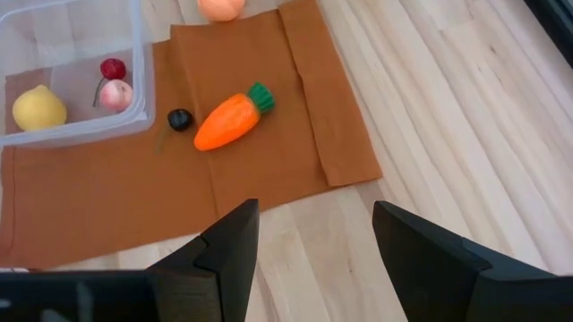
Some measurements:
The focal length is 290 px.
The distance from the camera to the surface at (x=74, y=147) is 32.3 cm.
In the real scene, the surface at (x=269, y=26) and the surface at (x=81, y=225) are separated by 30.4 cm, point to point.
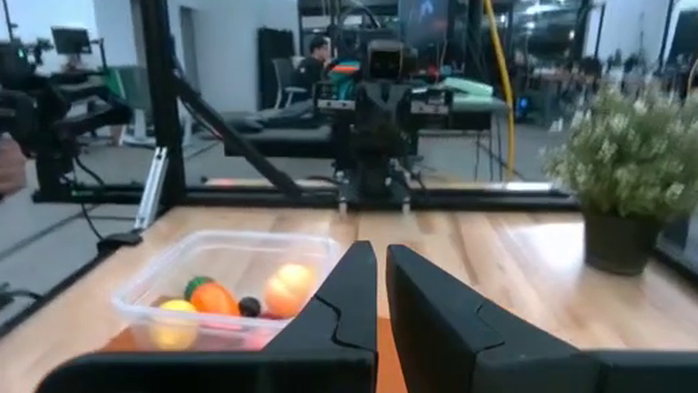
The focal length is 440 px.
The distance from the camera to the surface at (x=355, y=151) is 75.2 cm.
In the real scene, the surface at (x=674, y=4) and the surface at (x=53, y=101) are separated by 519.9 cm, point to point.
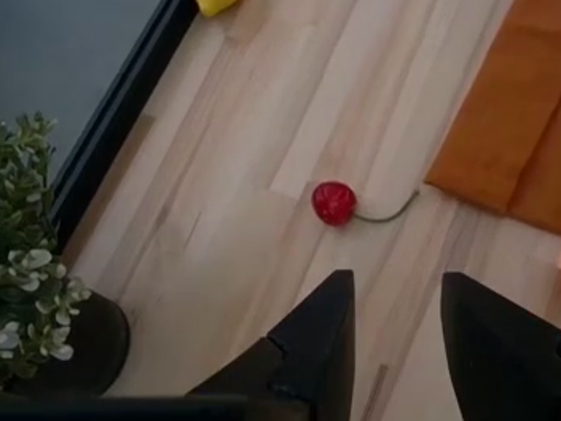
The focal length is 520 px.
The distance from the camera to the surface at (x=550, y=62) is 27.1 cm.
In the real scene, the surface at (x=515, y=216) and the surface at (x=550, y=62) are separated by 9.3 cm, point to point.
